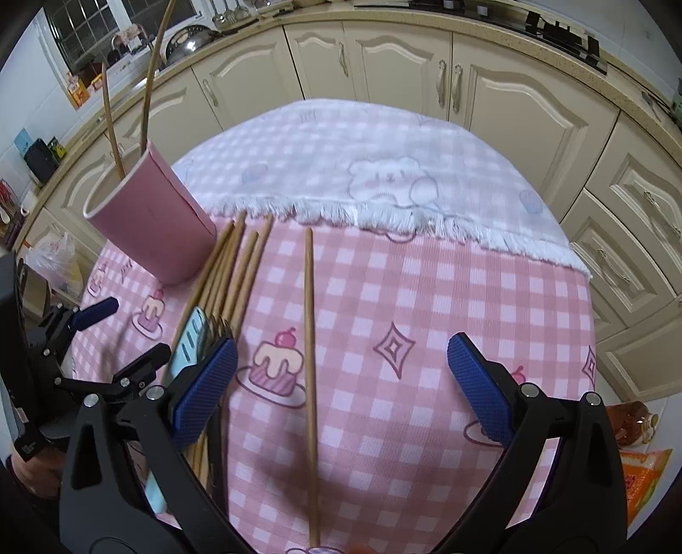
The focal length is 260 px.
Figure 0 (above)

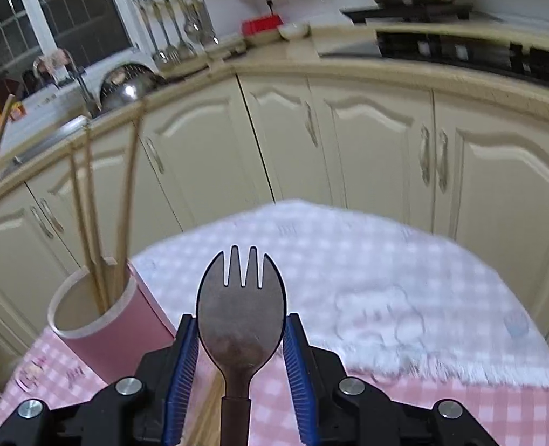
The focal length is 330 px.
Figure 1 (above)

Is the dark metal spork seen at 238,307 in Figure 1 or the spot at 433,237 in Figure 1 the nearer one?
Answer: The dark metal spork seen at 238,307 in Figure 1
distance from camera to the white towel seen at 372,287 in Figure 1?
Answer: 30.0 centimetres
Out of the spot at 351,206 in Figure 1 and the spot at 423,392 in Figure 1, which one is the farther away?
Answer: The spot at 351,206 in Figure 1
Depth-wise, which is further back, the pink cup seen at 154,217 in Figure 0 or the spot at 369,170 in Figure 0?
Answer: The spot at 369,170 in Figure 0
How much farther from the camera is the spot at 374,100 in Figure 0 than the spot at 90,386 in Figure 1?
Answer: 52.8 centimetres
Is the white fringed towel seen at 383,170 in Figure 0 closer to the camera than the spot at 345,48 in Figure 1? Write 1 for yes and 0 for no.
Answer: 1
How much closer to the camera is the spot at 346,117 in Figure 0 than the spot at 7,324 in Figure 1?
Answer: 68.7 centimetres
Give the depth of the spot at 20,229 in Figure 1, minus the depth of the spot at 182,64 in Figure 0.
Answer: 26.4 centimetres
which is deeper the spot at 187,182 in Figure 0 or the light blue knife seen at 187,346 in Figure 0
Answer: The spot at 187,182 in Figure 0
